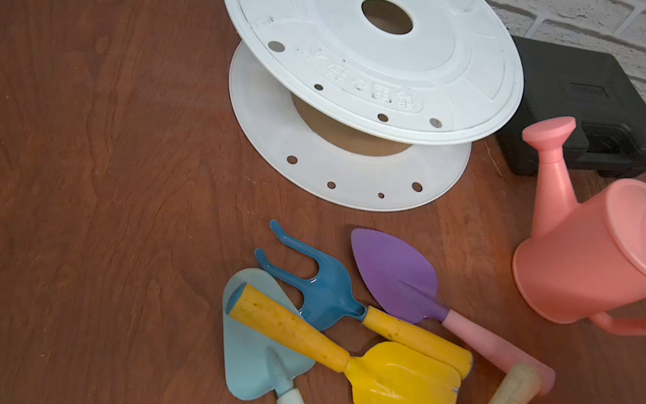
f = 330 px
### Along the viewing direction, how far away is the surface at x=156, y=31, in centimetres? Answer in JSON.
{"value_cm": 41}

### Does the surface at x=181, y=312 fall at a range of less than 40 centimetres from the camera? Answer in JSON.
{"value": true}

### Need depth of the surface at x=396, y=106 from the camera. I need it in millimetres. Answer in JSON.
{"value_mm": 277}

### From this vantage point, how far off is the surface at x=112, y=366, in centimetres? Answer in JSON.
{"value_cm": 24}

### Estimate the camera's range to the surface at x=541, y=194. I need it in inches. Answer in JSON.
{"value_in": 12}

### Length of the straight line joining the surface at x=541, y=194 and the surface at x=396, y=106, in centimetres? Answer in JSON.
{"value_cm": 16}

